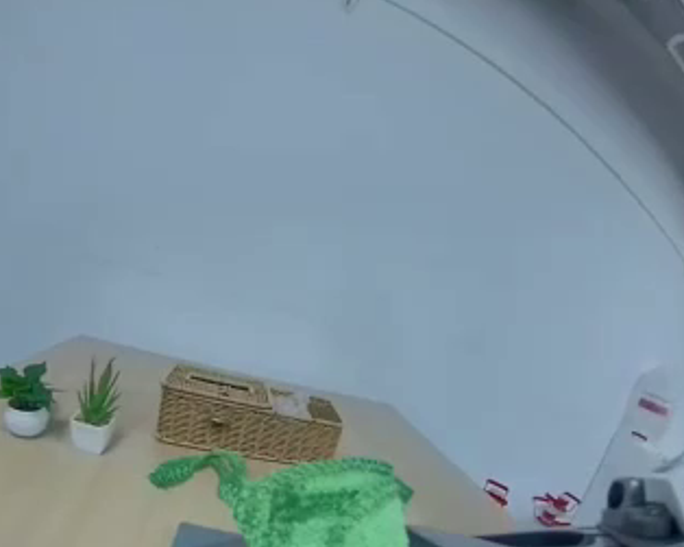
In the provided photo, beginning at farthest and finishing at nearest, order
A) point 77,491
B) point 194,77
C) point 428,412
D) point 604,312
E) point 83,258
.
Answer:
point 604,312 > point 428,412 > point 194,77 > point 83,258 > point 77,491

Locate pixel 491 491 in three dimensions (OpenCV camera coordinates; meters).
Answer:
(0.650, 0.895, 1.104)

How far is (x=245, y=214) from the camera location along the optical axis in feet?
3.247

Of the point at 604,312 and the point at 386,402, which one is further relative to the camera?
the point at 604,312

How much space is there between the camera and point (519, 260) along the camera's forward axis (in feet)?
4.076

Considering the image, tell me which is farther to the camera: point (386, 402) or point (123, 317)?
point (386, 402)

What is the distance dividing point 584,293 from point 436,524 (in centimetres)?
141.6

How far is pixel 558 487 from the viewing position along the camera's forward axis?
135.5 centimetres

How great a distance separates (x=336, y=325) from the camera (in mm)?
1050

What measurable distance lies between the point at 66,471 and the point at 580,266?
1814mm

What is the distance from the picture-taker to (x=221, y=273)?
3.172 feet

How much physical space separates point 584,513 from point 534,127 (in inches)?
84.56

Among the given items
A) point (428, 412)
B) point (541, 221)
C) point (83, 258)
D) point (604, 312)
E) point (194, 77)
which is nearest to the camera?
point (83, 258)

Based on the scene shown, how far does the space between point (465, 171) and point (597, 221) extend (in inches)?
31.57

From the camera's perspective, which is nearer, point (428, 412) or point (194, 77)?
point (194, 77)

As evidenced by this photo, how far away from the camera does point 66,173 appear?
855 mm

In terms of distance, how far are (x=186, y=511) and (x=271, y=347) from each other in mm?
700

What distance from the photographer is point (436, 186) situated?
3.771 ft

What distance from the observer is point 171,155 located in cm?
94.0

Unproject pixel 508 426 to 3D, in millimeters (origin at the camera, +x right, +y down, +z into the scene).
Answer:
(748, 643, 1235)

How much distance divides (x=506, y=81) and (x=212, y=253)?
1.311 m

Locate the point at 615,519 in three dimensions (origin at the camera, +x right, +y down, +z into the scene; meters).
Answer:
(0.177, 0.143, 0.130)

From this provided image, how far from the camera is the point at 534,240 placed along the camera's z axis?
4.145 feet
